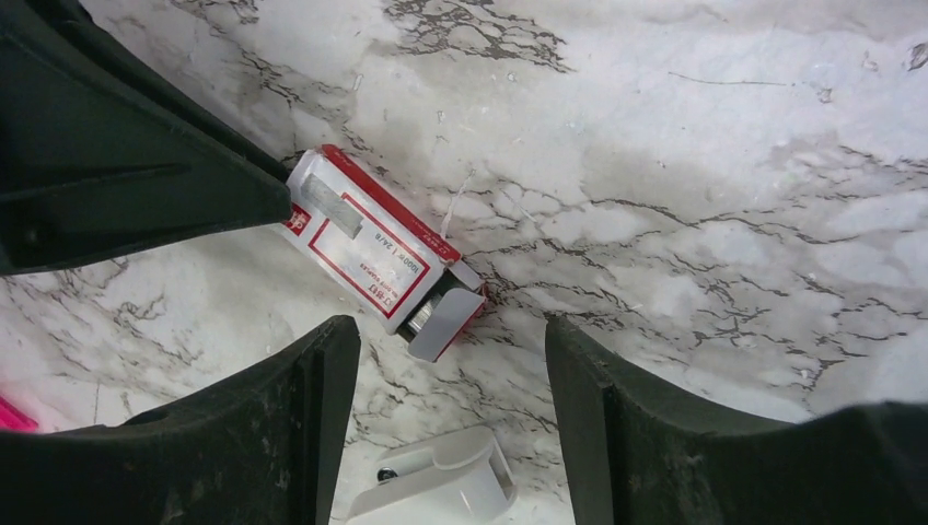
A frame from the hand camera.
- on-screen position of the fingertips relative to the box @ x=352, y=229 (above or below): below
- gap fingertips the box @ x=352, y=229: 0.06m
